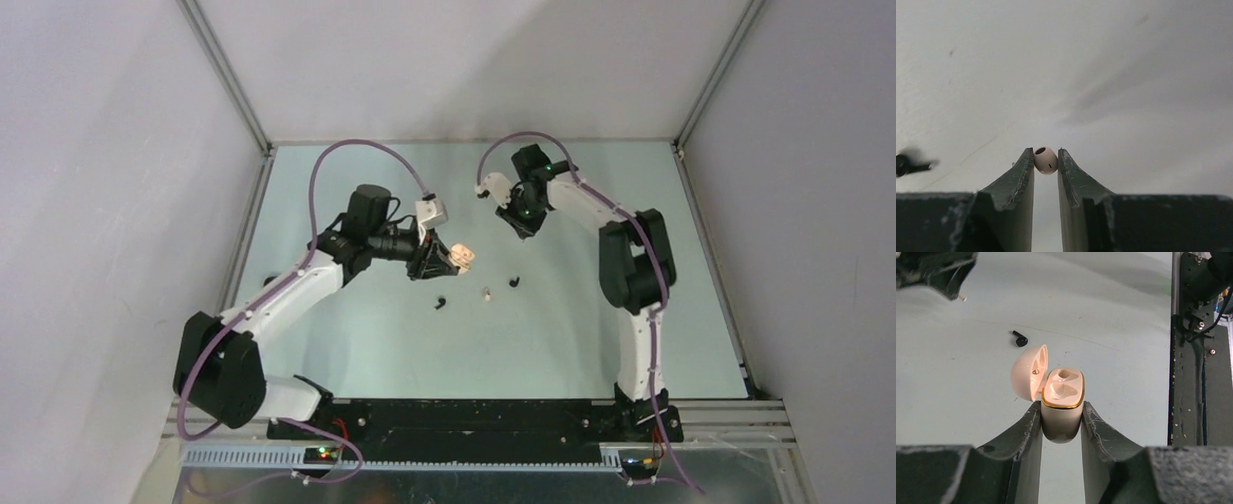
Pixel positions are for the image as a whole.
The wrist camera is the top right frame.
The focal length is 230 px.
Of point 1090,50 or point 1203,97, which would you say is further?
point 1203,97

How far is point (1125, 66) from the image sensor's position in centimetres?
16.4

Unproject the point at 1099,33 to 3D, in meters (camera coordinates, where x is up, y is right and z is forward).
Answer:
(0.061, 0.023, 0.151)

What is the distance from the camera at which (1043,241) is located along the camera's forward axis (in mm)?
249

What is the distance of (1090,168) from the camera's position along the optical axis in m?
0.206

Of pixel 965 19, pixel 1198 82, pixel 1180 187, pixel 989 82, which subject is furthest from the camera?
pixel 1180 187

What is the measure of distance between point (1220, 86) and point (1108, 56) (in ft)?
0.312

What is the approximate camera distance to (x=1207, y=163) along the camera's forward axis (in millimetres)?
223

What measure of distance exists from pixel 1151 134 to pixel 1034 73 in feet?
0.366

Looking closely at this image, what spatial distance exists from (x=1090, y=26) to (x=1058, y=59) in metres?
0.029

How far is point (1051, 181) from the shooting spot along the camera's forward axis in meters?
0.207

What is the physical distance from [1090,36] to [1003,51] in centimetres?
5.9

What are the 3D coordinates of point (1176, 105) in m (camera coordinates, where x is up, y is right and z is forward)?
(0.016, 0.089, 0.186)

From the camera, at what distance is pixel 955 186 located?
19.5 centimetres

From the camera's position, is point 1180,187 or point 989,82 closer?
point 989,82

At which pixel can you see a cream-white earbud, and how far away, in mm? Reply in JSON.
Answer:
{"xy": [1045, 161], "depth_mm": 140}

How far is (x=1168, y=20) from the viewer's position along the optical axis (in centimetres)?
15.3

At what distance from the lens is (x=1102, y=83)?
168 mm
